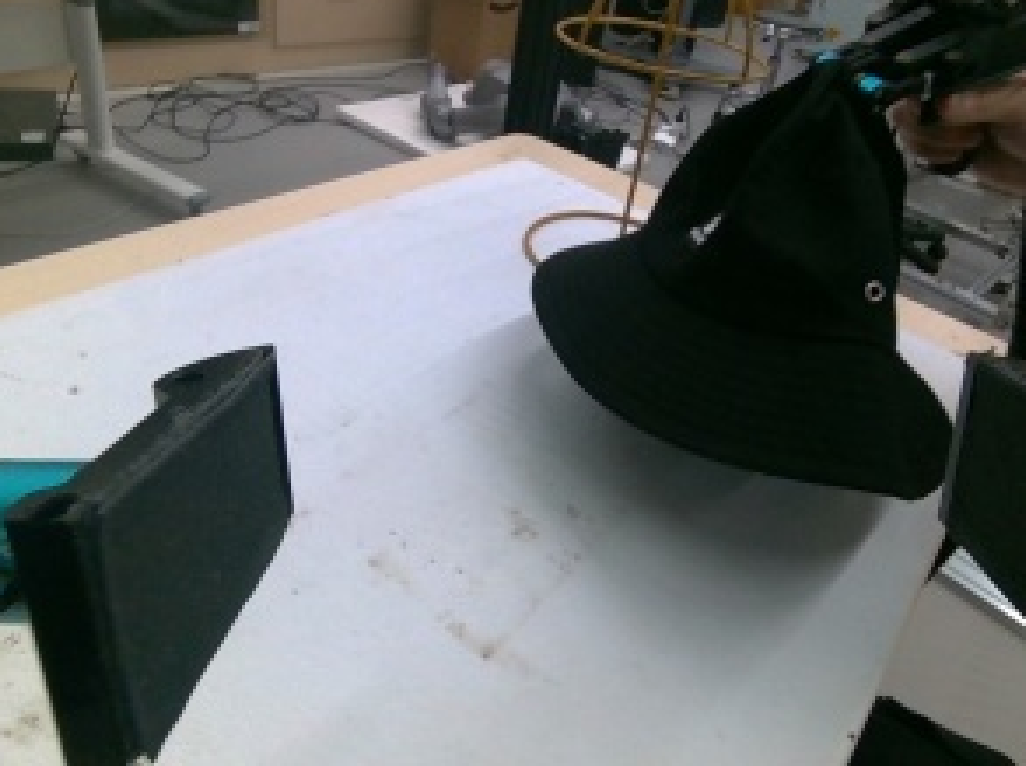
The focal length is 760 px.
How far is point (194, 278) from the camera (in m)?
0.533
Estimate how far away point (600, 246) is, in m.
0.519
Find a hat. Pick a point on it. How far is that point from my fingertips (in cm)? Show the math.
Where the fingertips would meet: pixel (604, 396), depth ≈ 11.4 cm
Hat: pixel (716, 320), depth ≈ 44.1 cm
Forward = object depth - fingertip depth = 44.1 - 11.4 = 32.7 cm
Right of the fingertips ≈ 9.2 cm
Down from the fingertips ≈ -2.3 cm
Straight-line distance = √(forward² + right² + down²) = √(32.7² + 9.2² + (-2.3)²) = 34.0 cm
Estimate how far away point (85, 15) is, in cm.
177.8
